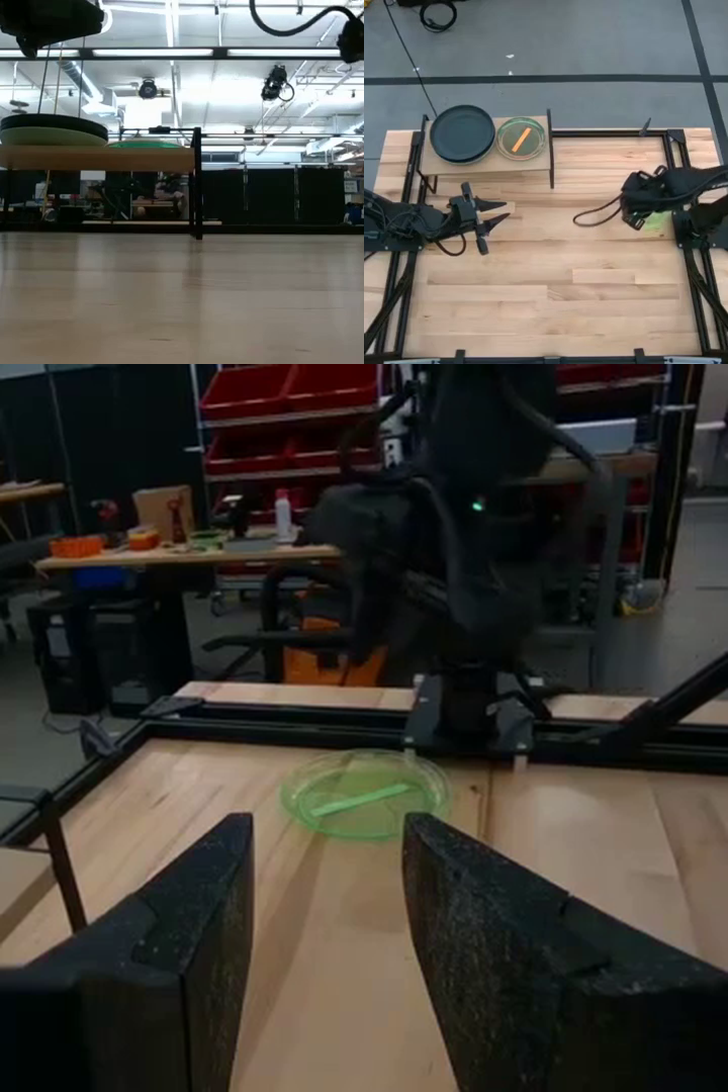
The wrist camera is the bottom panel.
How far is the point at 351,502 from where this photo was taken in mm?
405

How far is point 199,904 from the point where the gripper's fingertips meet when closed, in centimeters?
4.2

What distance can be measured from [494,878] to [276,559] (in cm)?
285.1

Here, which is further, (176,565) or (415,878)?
(176,565)

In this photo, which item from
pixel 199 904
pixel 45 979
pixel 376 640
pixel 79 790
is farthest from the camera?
pixel 79 790

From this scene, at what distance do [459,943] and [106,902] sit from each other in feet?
1.527

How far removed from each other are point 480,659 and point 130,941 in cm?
60.9

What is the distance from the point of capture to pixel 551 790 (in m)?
0.632

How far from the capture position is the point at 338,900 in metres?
0.488

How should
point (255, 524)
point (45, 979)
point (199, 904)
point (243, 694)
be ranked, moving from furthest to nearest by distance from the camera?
point (255, 524) > point (243, 694) > point (199, 904) > point (45, 979)

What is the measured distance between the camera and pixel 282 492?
10.845 feet

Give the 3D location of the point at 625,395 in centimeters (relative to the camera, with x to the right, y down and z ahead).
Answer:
(131.6, -169.1, 351.7)

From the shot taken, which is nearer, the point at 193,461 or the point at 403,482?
the point at 403,482

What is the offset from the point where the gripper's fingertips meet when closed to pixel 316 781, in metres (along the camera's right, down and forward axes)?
(-0.044, 0.033, 0.542)

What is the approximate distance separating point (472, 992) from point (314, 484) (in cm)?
380.2

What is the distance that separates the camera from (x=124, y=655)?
9.606 feet

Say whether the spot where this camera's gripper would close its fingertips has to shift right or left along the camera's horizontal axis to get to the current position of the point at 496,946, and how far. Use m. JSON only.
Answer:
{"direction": "right", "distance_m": 0.019}

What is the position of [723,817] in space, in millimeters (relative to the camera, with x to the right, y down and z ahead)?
(296, 75, 584)

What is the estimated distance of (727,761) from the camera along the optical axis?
64.3 cm

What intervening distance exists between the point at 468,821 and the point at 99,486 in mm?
4469

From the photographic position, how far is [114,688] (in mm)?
3005

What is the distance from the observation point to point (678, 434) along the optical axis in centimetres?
375.1

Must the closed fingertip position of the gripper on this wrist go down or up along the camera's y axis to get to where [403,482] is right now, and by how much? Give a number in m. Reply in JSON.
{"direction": "up", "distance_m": 0.171}

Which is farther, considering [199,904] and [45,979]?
[199,904]

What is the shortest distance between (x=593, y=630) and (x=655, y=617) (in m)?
0.967

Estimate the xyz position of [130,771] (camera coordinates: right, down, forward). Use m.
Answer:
(-0.254, 0.047, 0.686)

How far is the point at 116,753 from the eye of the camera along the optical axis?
0.695 m
